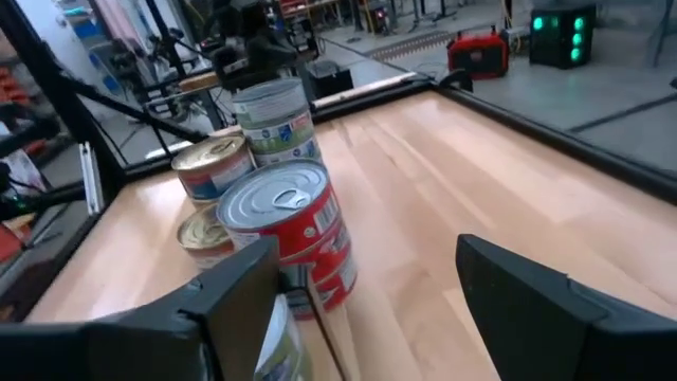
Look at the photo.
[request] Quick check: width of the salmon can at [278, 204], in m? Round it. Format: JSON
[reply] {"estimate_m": 0.08}
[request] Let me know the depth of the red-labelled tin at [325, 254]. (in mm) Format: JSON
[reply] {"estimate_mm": 256}
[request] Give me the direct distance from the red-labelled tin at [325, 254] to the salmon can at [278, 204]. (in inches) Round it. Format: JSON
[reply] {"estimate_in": 2}
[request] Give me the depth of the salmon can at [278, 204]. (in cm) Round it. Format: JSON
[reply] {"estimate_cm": 25}
